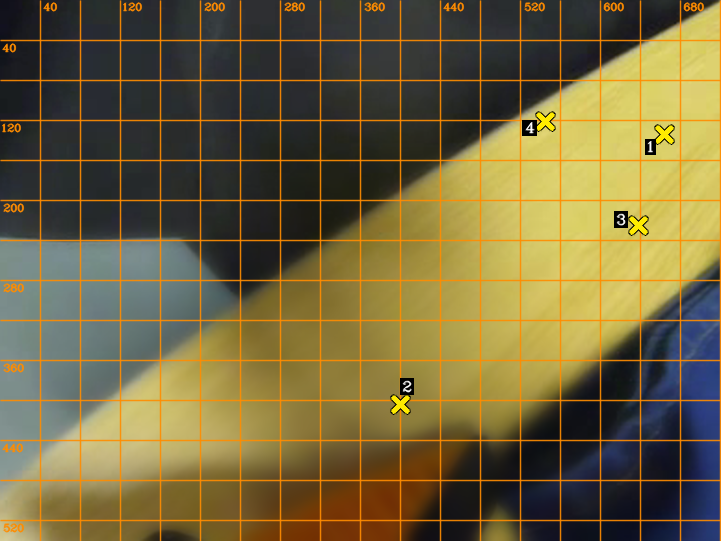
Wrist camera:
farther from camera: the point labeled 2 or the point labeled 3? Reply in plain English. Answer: That would be the point labeled 3.
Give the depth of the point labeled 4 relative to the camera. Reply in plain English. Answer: Roughly 23.9 centimeters from the viewpoint.
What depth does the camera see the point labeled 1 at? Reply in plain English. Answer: The camera is 26.3 centimeters from the point labeled 1.
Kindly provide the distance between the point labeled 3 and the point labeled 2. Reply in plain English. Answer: Roughly 14.1 centimeters.
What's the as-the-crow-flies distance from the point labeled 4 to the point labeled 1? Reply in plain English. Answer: I get 7.7 centimeters.
